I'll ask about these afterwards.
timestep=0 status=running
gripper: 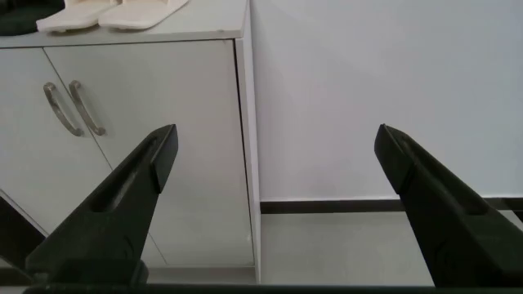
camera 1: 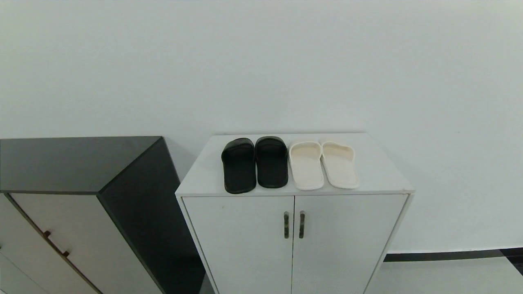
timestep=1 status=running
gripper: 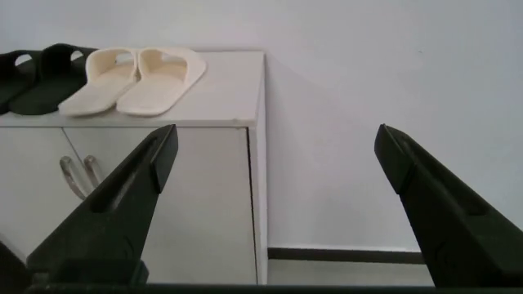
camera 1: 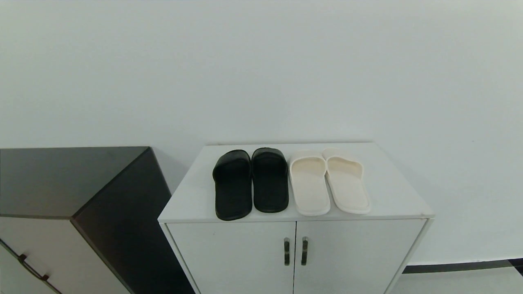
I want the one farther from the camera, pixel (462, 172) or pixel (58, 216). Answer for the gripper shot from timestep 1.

Pixel (462, 172).

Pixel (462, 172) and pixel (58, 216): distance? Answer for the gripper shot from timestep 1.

82.5 centimeters.

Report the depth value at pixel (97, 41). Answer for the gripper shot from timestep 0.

30.9 centimeters.

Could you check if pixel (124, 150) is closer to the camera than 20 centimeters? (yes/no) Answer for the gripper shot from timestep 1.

No.

